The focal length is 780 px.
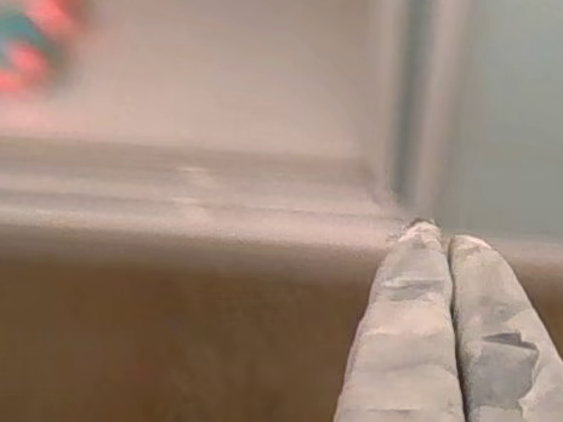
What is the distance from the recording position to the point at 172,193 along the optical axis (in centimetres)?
91.0

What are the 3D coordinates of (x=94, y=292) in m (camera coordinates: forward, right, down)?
(0.938, -0.215, 0.098)

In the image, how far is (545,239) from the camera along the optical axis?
0.817 metres

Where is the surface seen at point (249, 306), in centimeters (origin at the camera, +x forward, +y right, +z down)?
(91.6, -3.4, 11.3)

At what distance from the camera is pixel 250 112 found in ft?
3.102

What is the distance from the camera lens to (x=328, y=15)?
101.0cm

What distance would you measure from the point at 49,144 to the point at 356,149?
354 mm

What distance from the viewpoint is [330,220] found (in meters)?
0.881

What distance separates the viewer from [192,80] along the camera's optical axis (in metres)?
0.973

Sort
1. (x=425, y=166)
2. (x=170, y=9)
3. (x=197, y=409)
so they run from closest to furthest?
(x=425, y=166) → (x=197, y=409) → (x=170, y=9)

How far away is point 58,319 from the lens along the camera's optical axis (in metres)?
0.924

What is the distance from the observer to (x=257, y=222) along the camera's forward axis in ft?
2.907

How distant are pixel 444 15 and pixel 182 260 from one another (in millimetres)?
486

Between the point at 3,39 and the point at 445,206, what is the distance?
1.717 feet

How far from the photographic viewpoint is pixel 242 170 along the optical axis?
915 millimetres

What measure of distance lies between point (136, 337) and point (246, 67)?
0.348 meters

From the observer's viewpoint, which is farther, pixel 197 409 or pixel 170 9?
pixel 170 9

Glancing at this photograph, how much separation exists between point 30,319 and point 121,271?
0.115 m

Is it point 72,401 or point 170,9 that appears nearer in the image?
point 72,401

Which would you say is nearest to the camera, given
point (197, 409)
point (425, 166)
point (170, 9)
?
point (425, 166)

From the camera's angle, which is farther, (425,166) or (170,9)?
(170,9)

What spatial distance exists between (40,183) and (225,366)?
11.61 inches

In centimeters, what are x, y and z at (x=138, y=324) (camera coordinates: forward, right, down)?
(91.5, -16.1, 13.3)
